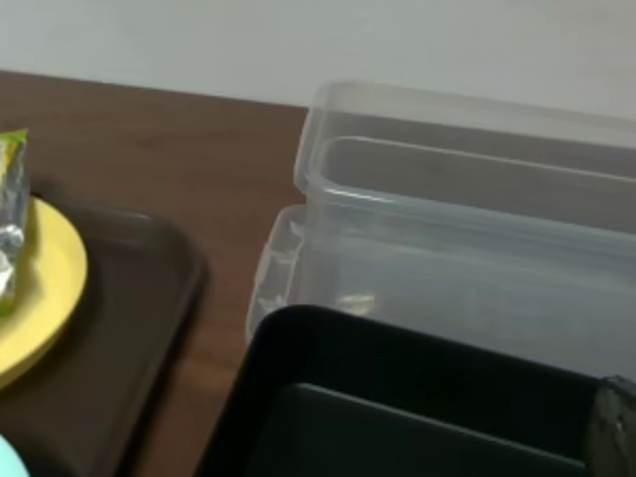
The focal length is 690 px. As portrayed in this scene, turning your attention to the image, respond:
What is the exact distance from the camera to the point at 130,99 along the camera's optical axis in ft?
1.892

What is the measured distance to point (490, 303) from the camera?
40.3cm

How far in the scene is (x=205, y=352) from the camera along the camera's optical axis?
34.4cm

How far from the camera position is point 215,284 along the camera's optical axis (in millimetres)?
390

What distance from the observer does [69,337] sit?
33.3 centimetres

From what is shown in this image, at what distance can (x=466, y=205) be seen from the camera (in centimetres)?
39.6

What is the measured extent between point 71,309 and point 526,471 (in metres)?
0.217

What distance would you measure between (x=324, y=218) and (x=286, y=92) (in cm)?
23.7

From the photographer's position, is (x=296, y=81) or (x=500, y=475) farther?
(x=296, y=81)

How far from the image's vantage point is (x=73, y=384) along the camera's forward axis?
310 mm

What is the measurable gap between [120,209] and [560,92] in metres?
0.384

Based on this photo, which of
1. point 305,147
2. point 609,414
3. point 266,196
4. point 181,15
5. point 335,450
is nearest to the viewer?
point 609,414

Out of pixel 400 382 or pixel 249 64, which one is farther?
pixel 249 64

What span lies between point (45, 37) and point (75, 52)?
0.095 feet

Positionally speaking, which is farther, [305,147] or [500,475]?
[305,147]

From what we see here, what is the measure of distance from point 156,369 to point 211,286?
0.078 m

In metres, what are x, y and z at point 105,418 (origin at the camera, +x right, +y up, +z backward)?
(-0.093, -0.079, -0.298)

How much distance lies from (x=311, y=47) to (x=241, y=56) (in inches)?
2.39

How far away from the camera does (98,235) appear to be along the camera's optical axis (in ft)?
1.333

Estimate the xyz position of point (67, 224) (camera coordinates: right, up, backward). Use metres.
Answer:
(-0.141, 0.008, -0.374)

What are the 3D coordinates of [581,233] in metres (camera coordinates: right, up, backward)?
(0.145, 0.004, -0.404)

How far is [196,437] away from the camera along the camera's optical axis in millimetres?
300

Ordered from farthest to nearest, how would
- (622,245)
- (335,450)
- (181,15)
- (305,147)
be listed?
1. (181,15)
2. (622,245)
3. (305,147)
4. (335,450)
